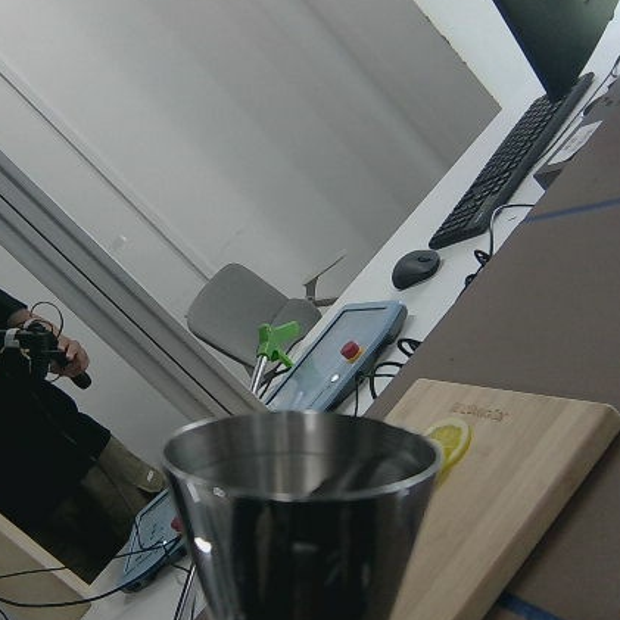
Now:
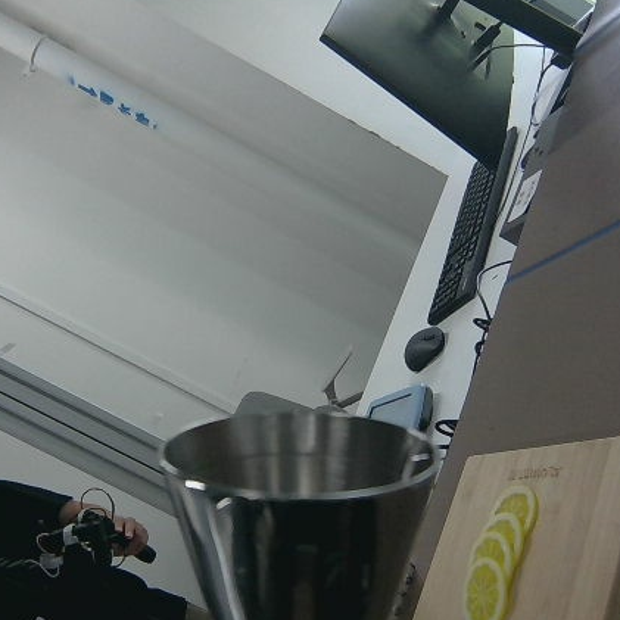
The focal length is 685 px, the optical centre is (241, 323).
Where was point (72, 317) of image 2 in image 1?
[79, 131]
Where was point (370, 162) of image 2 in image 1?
[430, 69]
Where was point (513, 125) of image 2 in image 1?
[591, 71]
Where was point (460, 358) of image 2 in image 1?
[446, 286]
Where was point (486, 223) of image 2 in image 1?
[525, 161]
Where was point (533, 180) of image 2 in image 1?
[590, 129]
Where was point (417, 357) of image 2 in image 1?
[405, 275]
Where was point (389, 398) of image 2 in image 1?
[363, 306]
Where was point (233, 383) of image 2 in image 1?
[219, 250]
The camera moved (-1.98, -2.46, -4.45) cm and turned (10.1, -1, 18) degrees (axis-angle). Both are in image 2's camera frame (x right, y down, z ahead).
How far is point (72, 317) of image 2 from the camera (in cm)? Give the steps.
Match in image 1: (79, 131)
Lens distortion: small
With the camera's turn undone = (79, 131) rotated by (-10.1, 1, -18) degrees = (64, 310)
Shift in x = 64 - 72 = -8 px, too small to triangulate
Depth ≈ 264.1 cm
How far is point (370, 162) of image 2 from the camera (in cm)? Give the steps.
Match in image 1: (430, 69)
Lens distortion: small
With the camera's turn undone = (430, 69) rotated by (-10.1, 1, -18) degrees = (367, 152)
Shift in y = 152 - 162 = -10 px
Pixels from centre = 152 - 323 = -171 px
Depth = (focal length × move down - pixels from centre × move ahead) / shift = (685 × (-2.46) - (-171) × (-4.45)) / (-10) = (-1685.1 - 760.95) / (-10) = -2446.05 / (-10) = 244.6 cm
